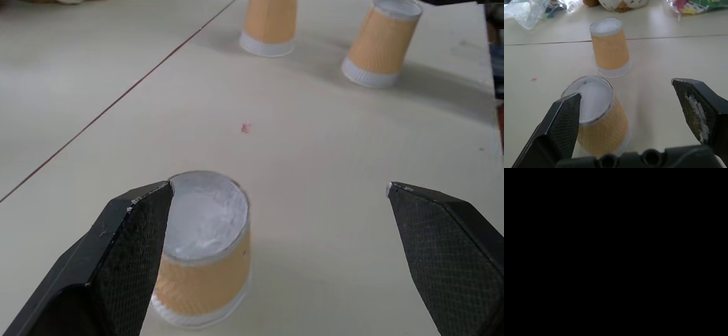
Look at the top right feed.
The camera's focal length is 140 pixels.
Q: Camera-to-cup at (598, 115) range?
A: 0.106 m.
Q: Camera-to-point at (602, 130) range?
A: 0.121 m.
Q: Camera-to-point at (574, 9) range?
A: 0.498 m.
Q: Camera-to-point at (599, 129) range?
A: 0.119 m.
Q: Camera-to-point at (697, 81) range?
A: 0.078 m.
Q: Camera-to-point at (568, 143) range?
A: 0.073 m.
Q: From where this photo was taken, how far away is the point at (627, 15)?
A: 0.427 m.
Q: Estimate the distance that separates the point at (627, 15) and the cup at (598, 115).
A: 0.404 m.
